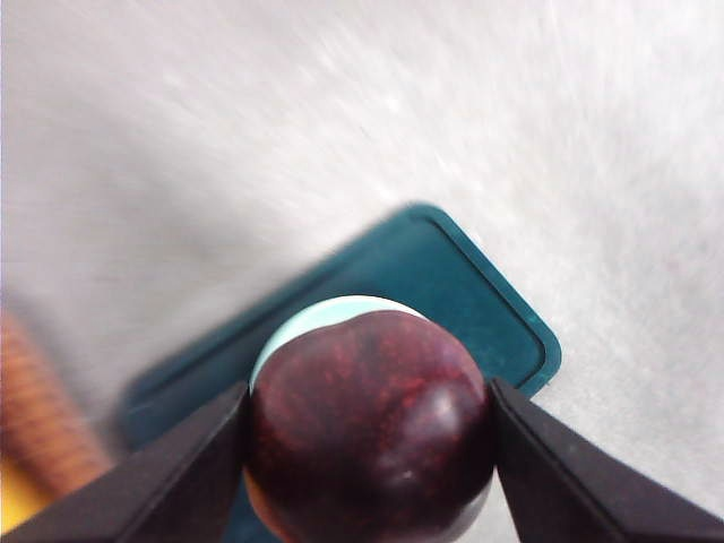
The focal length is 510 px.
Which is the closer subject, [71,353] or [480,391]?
[480,391]

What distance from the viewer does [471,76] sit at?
46.2cm

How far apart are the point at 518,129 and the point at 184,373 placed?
0.333m

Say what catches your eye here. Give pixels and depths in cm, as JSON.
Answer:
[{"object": "plum", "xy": [370, 442], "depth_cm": 9.9}]

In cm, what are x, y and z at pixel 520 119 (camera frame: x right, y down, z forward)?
(13.2, -13.4, 45.2)

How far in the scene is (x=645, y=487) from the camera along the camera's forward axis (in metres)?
0.077

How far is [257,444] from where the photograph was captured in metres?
0.108

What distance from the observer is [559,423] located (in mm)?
99

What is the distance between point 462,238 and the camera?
0.390 m

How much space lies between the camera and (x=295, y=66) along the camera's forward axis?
1.427 ft

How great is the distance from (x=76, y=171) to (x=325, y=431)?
0.350m

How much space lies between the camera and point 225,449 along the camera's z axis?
0.105m

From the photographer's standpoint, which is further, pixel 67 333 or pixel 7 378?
pixel 67 333

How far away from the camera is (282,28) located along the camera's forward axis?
17.62 inches

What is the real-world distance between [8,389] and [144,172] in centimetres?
18.0

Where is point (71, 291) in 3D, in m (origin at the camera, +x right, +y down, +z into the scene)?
(-0.193, 0.012, 0.334)

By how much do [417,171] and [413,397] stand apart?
1.089 ft

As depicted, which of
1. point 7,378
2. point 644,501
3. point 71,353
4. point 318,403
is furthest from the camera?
point 71,353
